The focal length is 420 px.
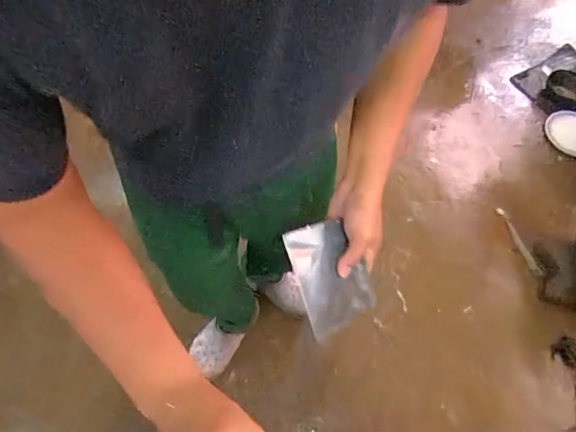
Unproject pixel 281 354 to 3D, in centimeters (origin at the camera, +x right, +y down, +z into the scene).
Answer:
(-2.0, 44.9, 135.4)

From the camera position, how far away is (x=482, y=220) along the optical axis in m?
1.74

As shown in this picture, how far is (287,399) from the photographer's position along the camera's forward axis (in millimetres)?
1294

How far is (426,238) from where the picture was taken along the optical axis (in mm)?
1693

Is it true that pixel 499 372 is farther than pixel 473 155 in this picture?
No

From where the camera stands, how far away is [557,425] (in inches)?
52.31

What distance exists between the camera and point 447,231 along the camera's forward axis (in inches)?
67.34

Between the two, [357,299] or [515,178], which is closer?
[357,299]

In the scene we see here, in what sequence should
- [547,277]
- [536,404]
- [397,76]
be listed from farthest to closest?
1. [547,277]
2. [536,404]
3. [397,76]

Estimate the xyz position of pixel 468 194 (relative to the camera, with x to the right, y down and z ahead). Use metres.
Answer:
(0.772, -0.094, 1.789)

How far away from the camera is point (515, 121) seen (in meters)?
2.00

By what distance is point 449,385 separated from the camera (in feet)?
4.66

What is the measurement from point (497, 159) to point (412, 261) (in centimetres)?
67.4

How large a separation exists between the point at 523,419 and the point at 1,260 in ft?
6.32

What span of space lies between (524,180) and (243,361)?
1.42 metres

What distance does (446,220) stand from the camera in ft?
5.65

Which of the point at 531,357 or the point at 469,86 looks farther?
the point at 469,86

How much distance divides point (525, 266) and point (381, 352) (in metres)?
0.67

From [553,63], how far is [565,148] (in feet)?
2.04

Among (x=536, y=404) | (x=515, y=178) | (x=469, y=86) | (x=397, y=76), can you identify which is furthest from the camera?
(x=469, y=86)

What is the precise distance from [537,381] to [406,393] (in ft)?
1.50

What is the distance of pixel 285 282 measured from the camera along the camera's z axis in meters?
1.42

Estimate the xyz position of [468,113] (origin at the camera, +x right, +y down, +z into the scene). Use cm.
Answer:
(84.9, -47.9, 195.9)
